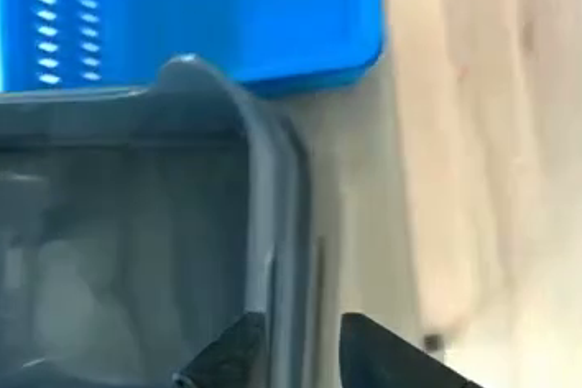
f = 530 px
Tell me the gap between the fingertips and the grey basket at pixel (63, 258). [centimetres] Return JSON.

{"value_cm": 20.3}

